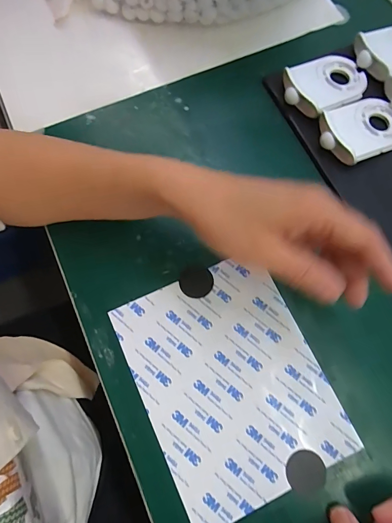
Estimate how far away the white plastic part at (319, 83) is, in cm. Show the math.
Endpoints: (284, 98), (365, 75)
True span ≈ 8.4 cm
Apparent span = √((365 − 284)² + (98 − 75)²) = 84 px
Focal length ≈ 330 px
Distance from the camera = focal length × true span / apparent span = 330 × 8.4 / 84 = 33.0 cm
